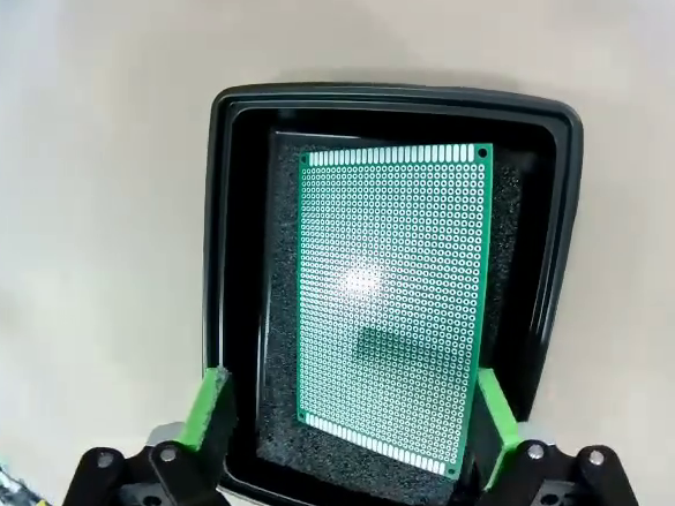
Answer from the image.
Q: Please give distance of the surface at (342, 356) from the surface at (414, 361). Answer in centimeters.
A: 3.1 cm
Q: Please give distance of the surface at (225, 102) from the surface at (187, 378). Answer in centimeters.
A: 15.1 cm
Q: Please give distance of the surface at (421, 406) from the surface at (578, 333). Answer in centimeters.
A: 7.4 cm
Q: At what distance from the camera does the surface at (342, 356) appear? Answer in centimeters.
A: 17.3 cm
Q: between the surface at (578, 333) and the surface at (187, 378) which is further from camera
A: The surface at (187, 378)
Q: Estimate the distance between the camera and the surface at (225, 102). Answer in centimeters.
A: 15.6 cm
